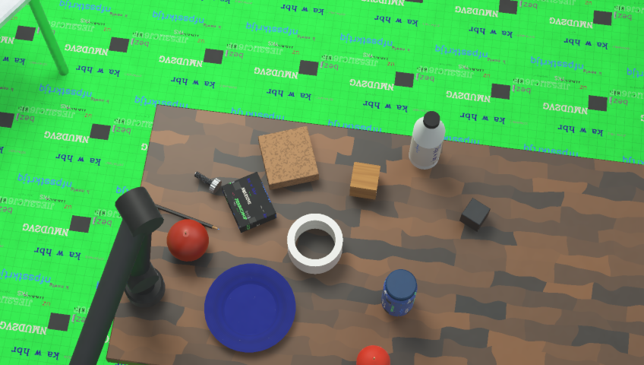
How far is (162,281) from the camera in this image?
2.24 metres

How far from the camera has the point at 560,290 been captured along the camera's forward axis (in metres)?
2.27

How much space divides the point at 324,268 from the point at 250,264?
137 millimetres

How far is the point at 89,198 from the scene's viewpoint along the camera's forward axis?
3.26m

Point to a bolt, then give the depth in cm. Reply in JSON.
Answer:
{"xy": [212, 183], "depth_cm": 230.9}

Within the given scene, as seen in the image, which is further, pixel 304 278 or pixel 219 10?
pixel 219 10

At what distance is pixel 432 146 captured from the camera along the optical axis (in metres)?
2.25

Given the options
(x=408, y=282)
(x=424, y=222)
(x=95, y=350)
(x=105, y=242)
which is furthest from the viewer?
(x=105, y=242)

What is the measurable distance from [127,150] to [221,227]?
3.515 feet

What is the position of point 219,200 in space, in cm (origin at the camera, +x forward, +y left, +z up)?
(232.8, 19.6, -3.4)

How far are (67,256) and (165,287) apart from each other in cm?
101.5

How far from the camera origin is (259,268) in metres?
2.27

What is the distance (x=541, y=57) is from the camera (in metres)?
3.42

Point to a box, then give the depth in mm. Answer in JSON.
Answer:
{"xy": [288, 157], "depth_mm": 2327}

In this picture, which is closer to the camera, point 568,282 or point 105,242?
point 568,282

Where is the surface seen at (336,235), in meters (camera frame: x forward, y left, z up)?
(2.253, -0.026, -0.097)

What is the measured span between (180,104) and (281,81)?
285 mm

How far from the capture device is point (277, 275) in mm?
2260

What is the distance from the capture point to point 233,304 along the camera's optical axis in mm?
2250
